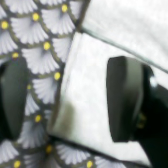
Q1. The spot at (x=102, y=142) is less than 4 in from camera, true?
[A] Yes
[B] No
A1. [B] No

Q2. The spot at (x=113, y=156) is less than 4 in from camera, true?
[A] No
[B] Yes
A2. [A] No

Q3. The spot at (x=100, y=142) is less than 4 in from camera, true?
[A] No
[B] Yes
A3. [A] No

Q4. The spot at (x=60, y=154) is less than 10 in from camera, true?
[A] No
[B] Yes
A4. [B] Yes

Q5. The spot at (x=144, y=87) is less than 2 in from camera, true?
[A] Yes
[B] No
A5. [B] No

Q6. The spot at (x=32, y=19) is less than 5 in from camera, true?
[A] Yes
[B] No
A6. [B] No

